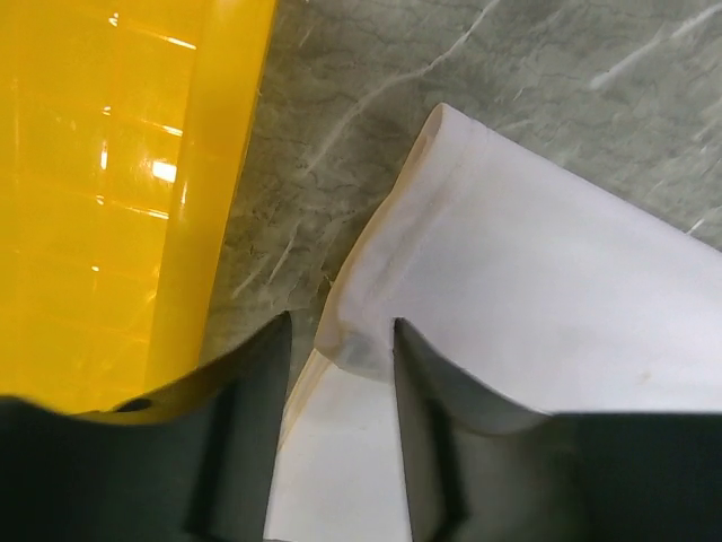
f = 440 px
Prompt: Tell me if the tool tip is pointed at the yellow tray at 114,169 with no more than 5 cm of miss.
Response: No.

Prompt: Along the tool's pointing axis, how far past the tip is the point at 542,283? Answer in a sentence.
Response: The approach depth from the fingertips to the point at 542,283 is about 3.3 cm.

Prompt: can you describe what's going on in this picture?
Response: two dark gripper fingers are reaching over a piece of white fabric with a folded, hemmed edge. it's lying on a grey marbled surface, and a glossy yellow plastic tray or bin sits on the left.

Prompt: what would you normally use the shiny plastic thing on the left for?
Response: holding or carrying things

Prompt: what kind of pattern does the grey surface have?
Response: marble-like, with pale veins

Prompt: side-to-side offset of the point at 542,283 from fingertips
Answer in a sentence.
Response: I need to move sideways to line up with the point at 542,283, and the move is 8.1 cm to the right.

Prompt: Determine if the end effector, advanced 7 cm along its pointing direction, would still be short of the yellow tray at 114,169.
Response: No.

